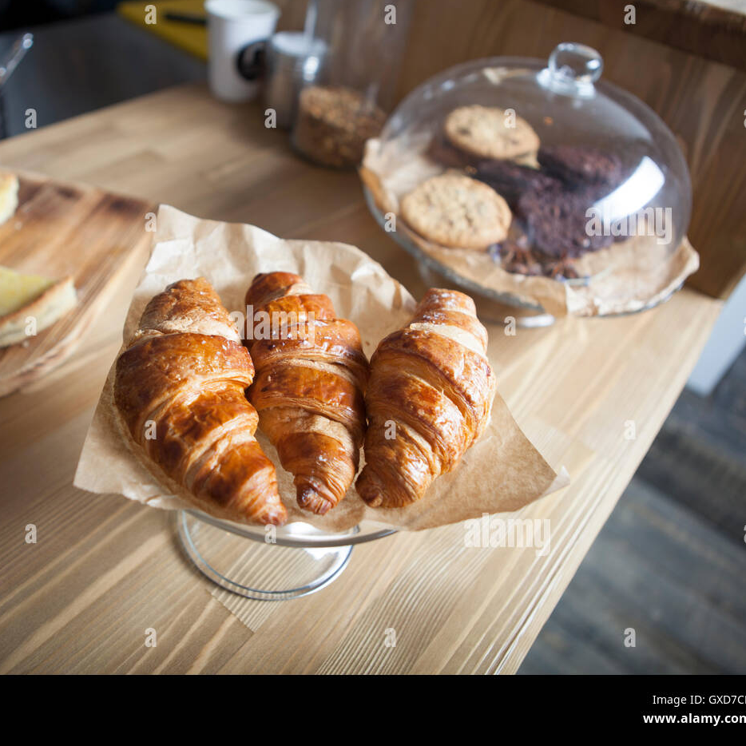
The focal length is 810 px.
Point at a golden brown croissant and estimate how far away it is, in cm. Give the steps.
Position in the image: (197, 402)
Edge pixels: (156, 296), (240, 518)
Size in pixels = sqrt((240 - 156)^2 + (518 - 296)^2) = 237 px
True size: about 13.2 cm
Depth = focal length * true size / size in pixels = 810 * 13.2 / 237 = 45.1 cm
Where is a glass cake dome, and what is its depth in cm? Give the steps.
Position in the image: (542, 176)
Edge pixels: (381, 133), (686, 233)
Size in pixels = sqrt((686 - 381)^2 + (233 - 133)^2) = 321 px
True size: about 26.9 cm
Depth = focal length * true size / size in pixels = 810 * 26.9 / 321 = 67.9 cm
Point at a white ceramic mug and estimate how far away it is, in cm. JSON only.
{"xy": [233, 40], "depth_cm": 93.1}
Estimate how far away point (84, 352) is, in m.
0.65
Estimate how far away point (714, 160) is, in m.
0.70
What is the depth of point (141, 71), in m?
1.15
